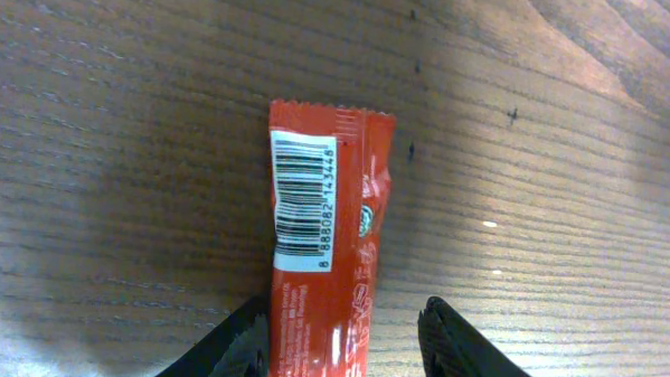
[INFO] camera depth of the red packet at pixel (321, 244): 86 mm
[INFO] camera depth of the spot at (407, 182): 106 mm
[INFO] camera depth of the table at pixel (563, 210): 129 mm
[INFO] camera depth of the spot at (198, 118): 85 mm
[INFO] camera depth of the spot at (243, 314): 83 mm
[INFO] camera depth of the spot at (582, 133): 126 mm
